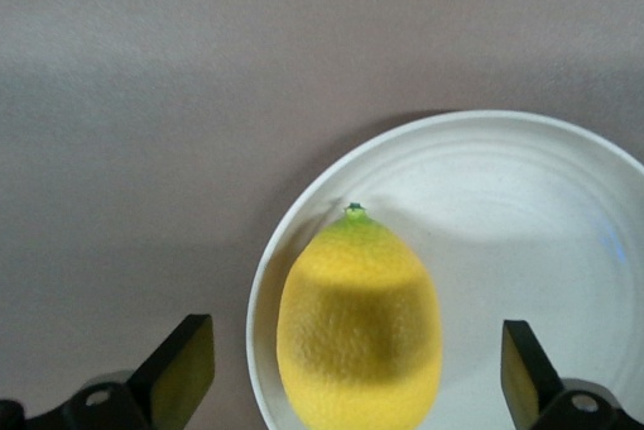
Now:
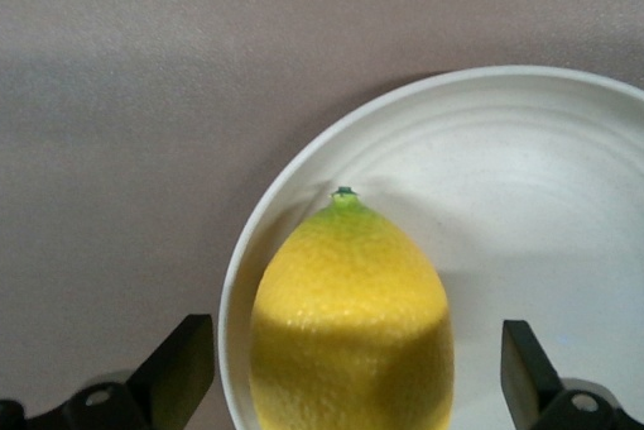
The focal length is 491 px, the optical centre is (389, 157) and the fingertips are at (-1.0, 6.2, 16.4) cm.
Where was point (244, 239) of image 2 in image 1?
[272, 245]
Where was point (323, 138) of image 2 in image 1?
[338, 165]
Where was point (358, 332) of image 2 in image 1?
[369, 318]
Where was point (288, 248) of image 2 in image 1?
[311, 252]
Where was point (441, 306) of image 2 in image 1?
[432, 300]
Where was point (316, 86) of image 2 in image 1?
[330, 119]
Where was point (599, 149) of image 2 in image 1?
[558, 176]
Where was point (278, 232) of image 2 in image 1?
[299, 238]
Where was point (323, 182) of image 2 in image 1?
[336, 199]
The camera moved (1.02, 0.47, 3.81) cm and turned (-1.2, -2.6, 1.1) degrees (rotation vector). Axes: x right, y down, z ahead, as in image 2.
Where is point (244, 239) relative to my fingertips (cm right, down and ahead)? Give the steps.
Same point in image 1: (272, 245)
Lens distortion: small
Corrected for the turn = (272, 245) rotated by (1.2, 2.6, -1.1) degrees = (297, 236)
Shift in x = 297 - 244 = 53 px
Pixels from centre = 297 - 389 = -92 px
Depth = (focal length · move right - pixels from centre · move ahead) / shift = (491 · 1.02 - (-92) · 3.81) / 53 = (500.82 - (-350.52)) / 53 = 851.34 / 53 = 16.1 cm
Right of the camera = (x - centre x) · depth / focal length = (244 - 389) · 16.1 / 491 = -4.8 cm
Down from the camera = (y - centre y) · depth / focal length = (239 - 157) · 16.1 / 491 = 2.7 cm
From the fingertips = (right, down, depth) - fingertips = (-4.8, 2.7, 16.1) - (-1.0, 6.2, 16.4) = (-3.8, -3.5, -0.3) cm
Is that point where the fingertips would close? no
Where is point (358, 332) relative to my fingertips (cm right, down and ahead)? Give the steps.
Same point in image 1: (369, 318)
Lens distortion: small
Corrected for the turn = (369, 318) rotated by (1.2, 2.6, -1.1) degrees = (394, 307)
Shift in x = 394 - 358 = 36 px
Pixels from centre = 394 - 389 = 5 px
Depth = (focal length · move right - pixels from centre · move ahead) / shift = (491 · 1.02 - 5 · 3.81) / 36 = (500.82 - 19.05) / 36 = 481.77 / 36 = 13.4 cm
Right of the camera = (x - centre x) · depth / focal length = (358 - 389) · 13.4 / 491 = -0.8 cm
Down from the camera = (y - centre y) · depth / focal length = (332 - 157) · 13.4 / 491 = 4.8 cm
From the fingertips = (right, down, depth) - fingertips = (-0.8, 4.8, 13.4) - (-1.0, 6.2, 16.4) = (0.2, -1.4, -3.0) cm
Is that point where the fingertips would close? maybe
